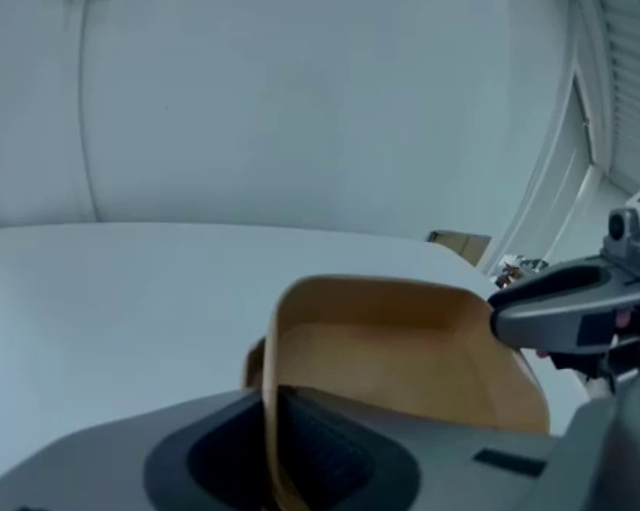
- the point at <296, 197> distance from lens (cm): 54.3
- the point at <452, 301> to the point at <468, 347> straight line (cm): 4.2
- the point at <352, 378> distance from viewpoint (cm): 14.0
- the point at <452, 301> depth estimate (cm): 16.4
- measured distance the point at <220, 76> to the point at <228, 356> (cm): 47.1
